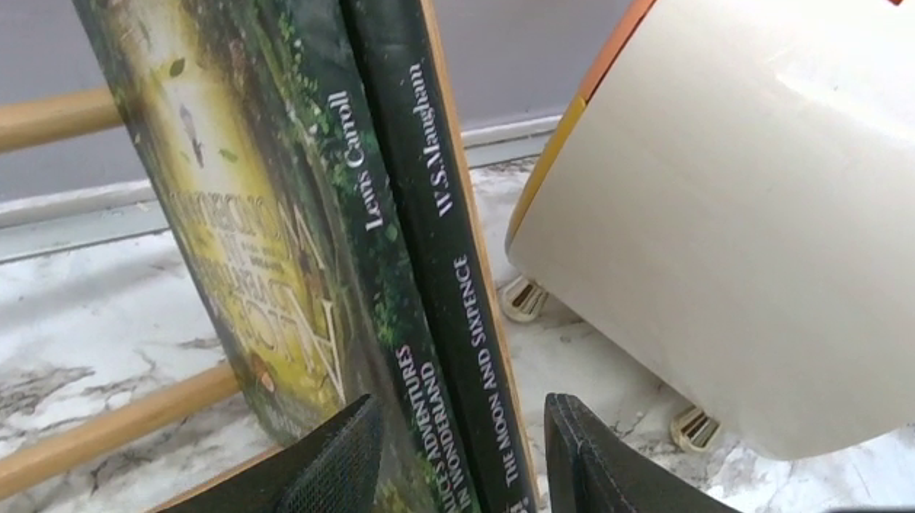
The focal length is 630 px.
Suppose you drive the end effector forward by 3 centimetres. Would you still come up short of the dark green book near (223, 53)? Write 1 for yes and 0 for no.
1
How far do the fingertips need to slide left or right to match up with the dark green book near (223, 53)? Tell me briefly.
Estimate: 5.4 centimetres left.
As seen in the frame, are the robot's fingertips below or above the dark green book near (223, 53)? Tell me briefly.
In the frame, the robot's fingertips are below the dark green book near (223, 53).
